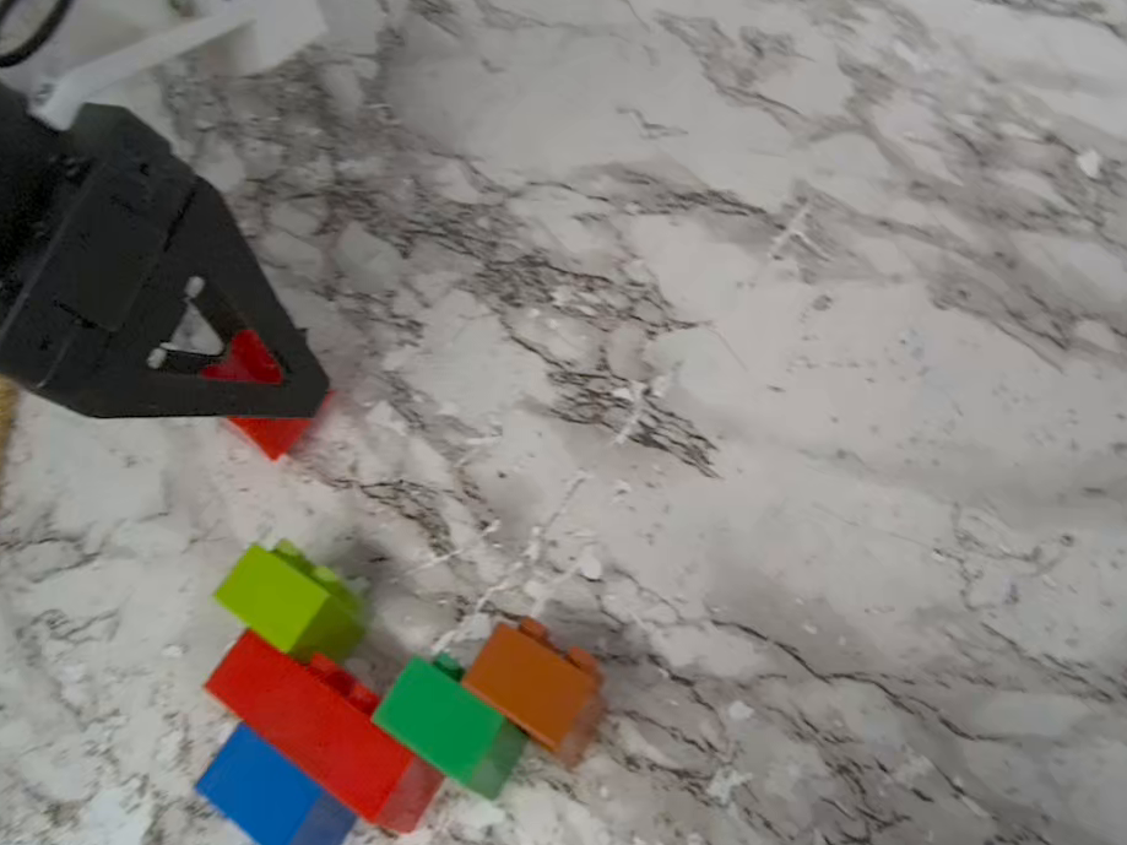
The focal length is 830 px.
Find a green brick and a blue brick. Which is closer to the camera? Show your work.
Green brick: pixel (291, 597), depth ≈ 23.8 cm
Blue brick: pixel (291, 817), depth ≈ 21.1 cm
Depths: 21.1 < 23.8
Closer: blue brick
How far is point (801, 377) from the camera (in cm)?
28.6
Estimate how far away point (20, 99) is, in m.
0.186
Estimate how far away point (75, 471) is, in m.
0.305
